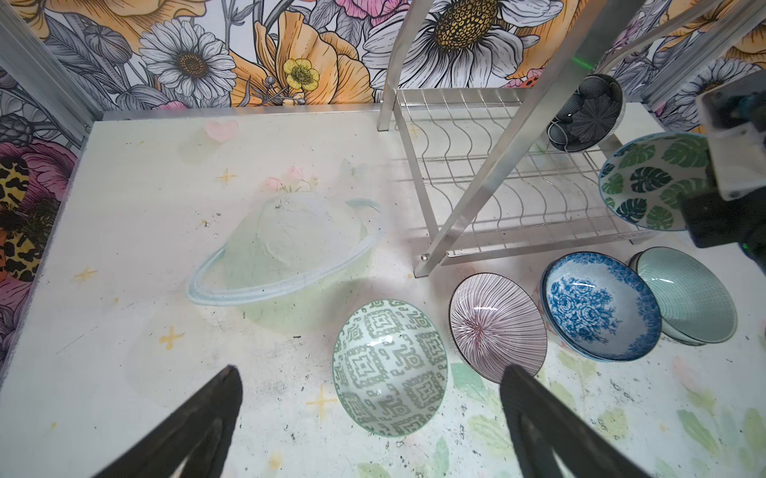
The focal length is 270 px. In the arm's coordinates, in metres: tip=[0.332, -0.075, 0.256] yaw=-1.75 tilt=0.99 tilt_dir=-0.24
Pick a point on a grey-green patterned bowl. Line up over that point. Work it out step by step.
Grey-green patterned bowl: at (389, 357)
Spot straight below the gripper: (350, 392)
Gap right in the image ≈ 0.047 m
Gap up in the image ≈ 0.034 m
Image right, in the arm's axes = (cos(yaw), sin(yaw)) = (cos(-1.75), sin(-1.75)) = (-0.178, -0.984)
Image up, in the arm's axes = (-sin(yaw), cos(yaw)) = (0.984, -0.178)
Move = gap right * image right + gap up * image up = 0.047 * (-0.178, -0.984) + 0.034 * (0.984, -0.178) = (0.025, -0.052) m
New position = tip + move = (0.332, -0.075) + (0.025, -0.052) = (0.357, -0.127) m
Length of the move = sqrt(0.025^2 + (-0.052)^2) = 0.058 m
Lined up to begin with (within 0.02 m)? 0.058 >= 0.02, so no
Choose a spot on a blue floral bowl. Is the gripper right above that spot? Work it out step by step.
Blue floral bowl: at (599, 302)
Spot straight below the gripper: (350, 392)
Gap right in the image ≈ 0.322 m
Gap up in the image ≈ 0.093 m
Image right, in the arm's axes = (cos(yaw), sin(yaw)) = (cos(-1.75), sin(-1.75)) = (-0.178, -0.984)
Image up, in the arm's axes = (-sin(yaw), cos(yaw)) = (0.984, -0.178)
Move = gap right * image right + gap up * image up = 0.322 * (-0.178, -0.984) + 0.093 * (0.984, -0.178) = (0.034, -0.333) m
New position = tip + move = (0.332, -0.075) + (0.034, -0.333) = (0.366, -0.408) m
Length of the move = sqrt(0.034^2 + (-0.333)^2) = 0.335 m
Lined up (within 0.02 m)? 0.335 >= 0.02, so no
